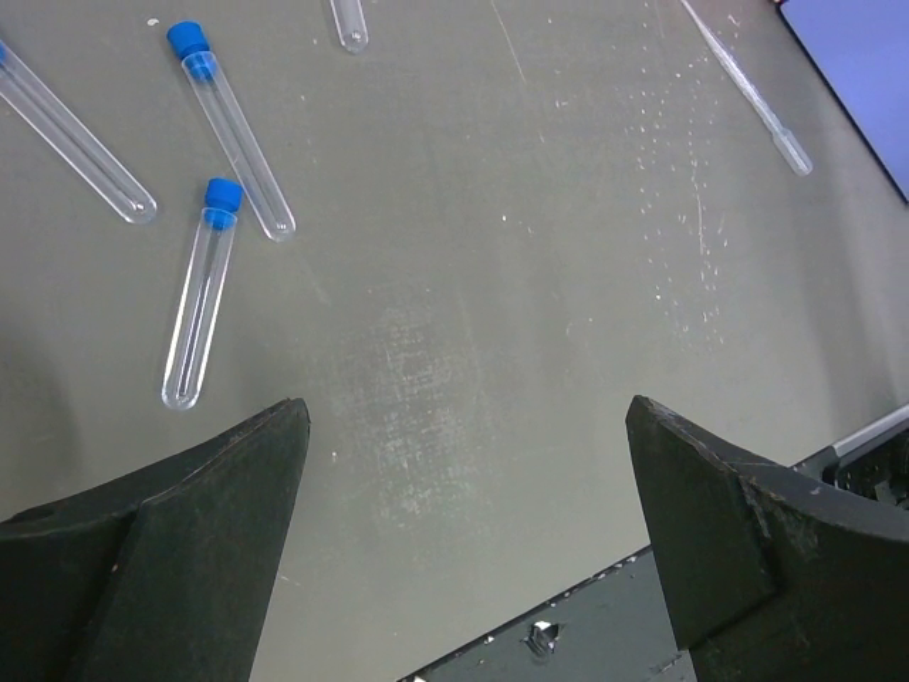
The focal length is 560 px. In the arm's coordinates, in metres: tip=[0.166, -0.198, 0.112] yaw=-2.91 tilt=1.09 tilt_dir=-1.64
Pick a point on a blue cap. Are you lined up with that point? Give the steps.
Blue cap: pixel (188, 41)
Spot straight below the gripper: (353, 415)
Gap right in the picture ≈ -0.074 m
Gap up in the picture ≈ 0.140 m
Picture right, in the arm's axes = (cos(yaw), sin(yaw)) = (cos(-2.91), sin(-2.91)) = (-0.973, -0.230)
Picture up, in the arm's axes = (-sin(yaw), cos(yaw)) = (0.230, -0.973)
Move = gap right × picture right + gap up × picture up = -0.074 × (-0.973, -0.230) + 0.140 × (0.230, -0.973) = (0.104, -0.119) m
Target = tip + move = (0.166, -0.198) + (0.104, -0.119) = (0.270, -0.317) m
Length of the move = √(0.104² + (-0.119)²) = 0.158 m
Lined up (within 0.02 m)? 0.158 ≥ 0.02, so no
